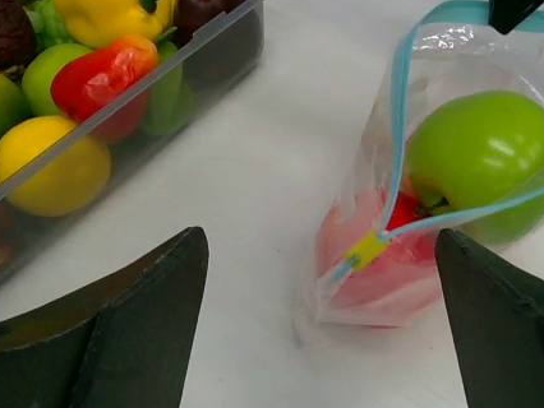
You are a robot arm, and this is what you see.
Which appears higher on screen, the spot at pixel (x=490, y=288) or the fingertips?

the fingertips

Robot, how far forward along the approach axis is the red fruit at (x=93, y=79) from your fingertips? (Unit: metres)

~0.195 m

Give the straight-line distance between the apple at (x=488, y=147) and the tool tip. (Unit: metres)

~0.119 m

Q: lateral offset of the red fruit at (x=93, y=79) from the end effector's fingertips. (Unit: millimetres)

left: 167 mm

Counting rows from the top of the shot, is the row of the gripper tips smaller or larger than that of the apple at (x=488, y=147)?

larger

